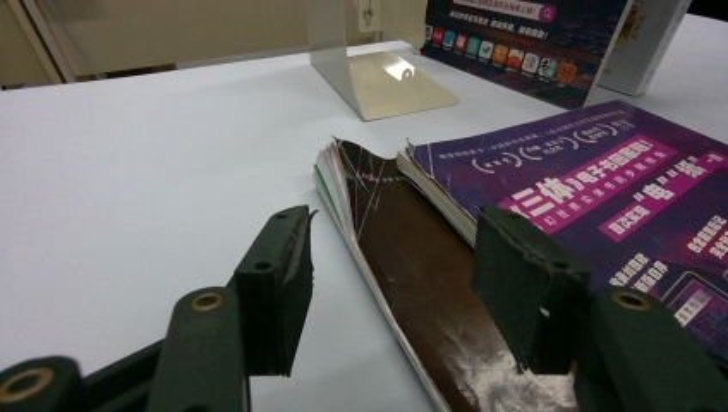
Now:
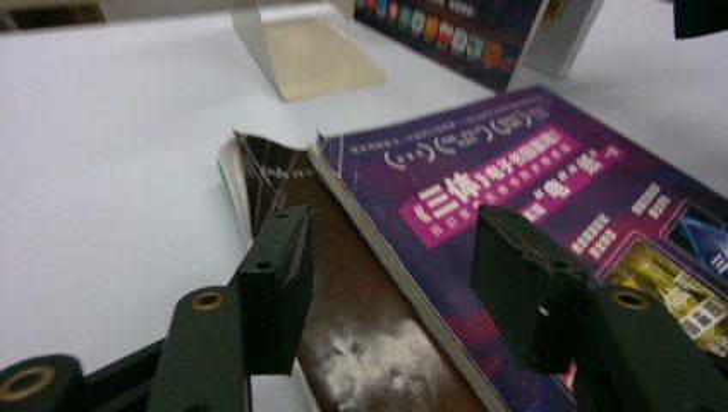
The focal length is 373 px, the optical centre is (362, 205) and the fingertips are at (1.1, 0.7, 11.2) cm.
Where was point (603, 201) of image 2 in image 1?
[715, 203]
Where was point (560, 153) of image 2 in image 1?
[655, 159]
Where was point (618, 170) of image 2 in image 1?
[724, 175]
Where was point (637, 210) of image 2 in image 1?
out of view
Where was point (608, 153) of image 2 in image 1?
[710, 159]
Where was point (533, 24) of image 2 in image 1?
[611, 39]
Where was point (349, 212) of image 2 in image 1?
[443, 210]
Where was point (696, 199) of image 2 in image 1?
out of view
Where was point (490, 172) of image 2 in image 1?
[581, 177]
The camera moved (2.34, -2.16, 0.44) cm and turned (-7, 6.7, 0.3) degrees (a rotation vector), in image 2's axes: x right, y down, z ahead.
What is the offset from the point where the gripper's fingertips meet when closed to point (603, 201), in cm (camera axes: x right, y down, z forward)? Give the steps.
In image 1: (715, 203)
Lens distortion: small
With the camera's turn undone = (715, 203) rotated by (7, -6.7, -0.3) degrees = (642, 158)
Shift in y = 158 − 201 = -43 px
Pixels from centre = 158 − 205 = -47 px
Depth = (focal length × move down − pixels from centre × move ahead) ÷ shift = (373 × (-2.16) − (-47) × 0.44) ÷ (-43) = (-805.68 − (-20.68)) ÷ (-43) = -785 ÷ (-43) = 18.3 cm
Right of the camera ≈ 12.0 cm
Down from the camera ≈ -0.2 cm
Offset = (right, down, depth) − fingertips = (12.0, -0.2, 18.3) − (1.1, 0.7, 11.2) = (10.9, -0.9, 7.1) cm
Between the fingers? no
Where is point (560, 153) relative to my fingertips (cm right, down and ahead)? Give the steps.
In image 1: (655, 159)
Lens distortion: small
With the camera's turn undone = (655, 159) rotated by (7, -6.7, -0.3) degrees = (595, 116)
Shift in y = 116 − 153 = -37 px
Pixels from centre = 116 − 205 = -89 px
Depth = (focal length × move down − pixels from centre × move ahead) ÷ shift = (373 × (-2.16) − (-89) × 0.44) ÷ (-37) = (-805.68 − (-39.16)) ÷ (-37) = -766.52 ÷ (-37) = 20.7 cm
Right of the camera = (x − centre x) × depth ÷ focal length = (560 − 362) × 20.7 ÷ 373 = 11.0 cm
Down from the camera = (y − centre y) × depth ÷ focal length = (153 − 205) × 20.7 ÷ 373 = -2.9 cm
Offset = (right, down, depth) − fingertips = (11.0, -2.9, 20.7) − (1.1, 0.7, 11.2) = (9.9, -3.6, 9.5) cm
Between the fingers? no
